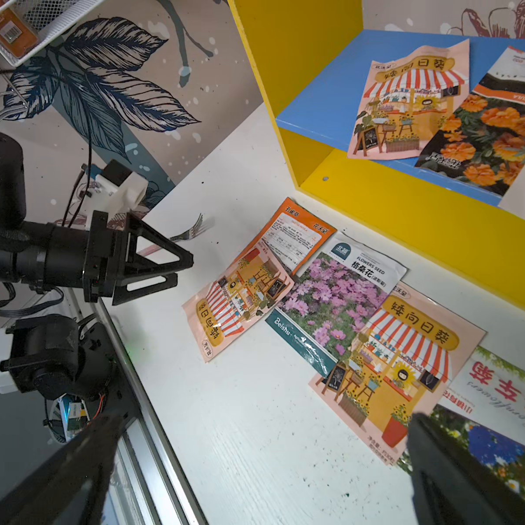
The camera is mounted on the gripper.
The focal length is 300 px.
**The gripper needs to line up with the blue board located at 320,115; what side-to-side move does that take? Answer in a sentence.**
To line the gripper up with the blue board located at 320,115, it needs to move 7.7 cm right.

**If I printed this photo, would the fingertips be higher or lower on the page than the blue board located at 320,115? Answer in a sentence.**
In the photo, the fingertips appear lower than the blue board located at 320,115.

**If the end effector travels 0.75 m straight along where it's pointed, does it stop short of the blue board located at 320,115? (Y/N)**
N

